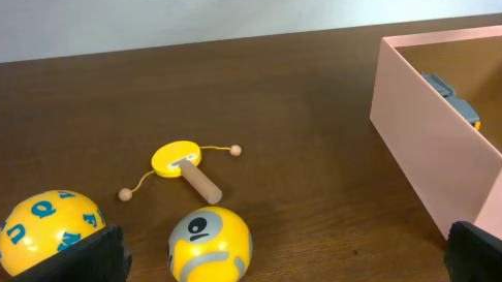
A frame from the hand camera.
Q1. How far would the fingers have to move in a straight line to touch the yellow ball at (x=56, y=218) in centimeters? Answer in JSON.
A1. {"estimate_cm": 20.5}

